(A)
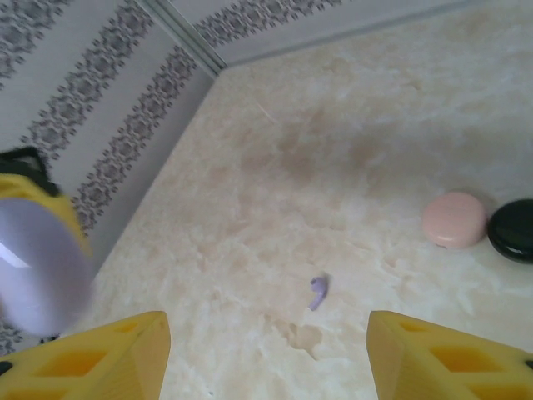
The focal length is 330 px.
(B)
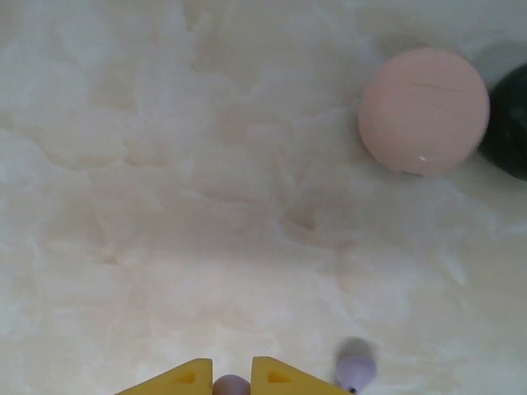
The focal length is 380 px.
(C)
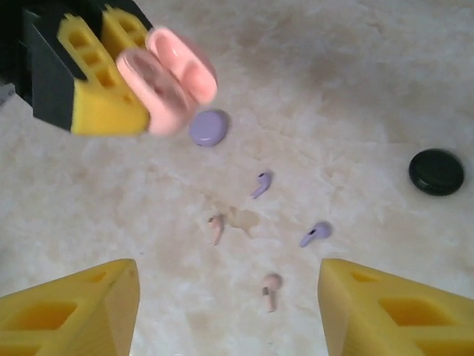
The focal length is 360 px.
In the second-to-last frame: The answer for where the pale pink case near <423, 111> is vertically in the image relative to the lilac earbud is up.
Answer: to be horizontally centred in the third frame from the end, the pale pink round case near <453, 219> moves left.
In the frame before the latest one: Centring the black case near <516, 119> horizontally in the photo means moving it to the left.
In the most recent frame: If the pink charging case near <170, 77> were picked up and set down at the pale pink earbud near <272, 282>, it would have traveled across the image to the right.
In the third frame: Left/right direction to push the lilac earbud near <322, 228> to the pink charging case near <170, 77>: left.
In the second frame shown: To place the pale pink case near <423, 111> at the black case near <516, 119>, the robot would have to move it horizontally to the right in the image.
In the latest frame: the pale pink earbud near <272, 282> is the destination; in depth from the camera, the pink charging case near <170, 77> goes farther
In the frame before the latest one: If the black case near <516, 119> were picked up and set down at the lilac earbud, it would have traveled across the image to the left.
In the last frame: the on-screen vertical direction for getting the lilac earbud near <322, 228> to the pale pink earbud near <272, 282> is down
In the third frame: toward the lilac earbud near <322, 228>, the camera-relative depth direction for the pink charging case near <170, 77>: farther
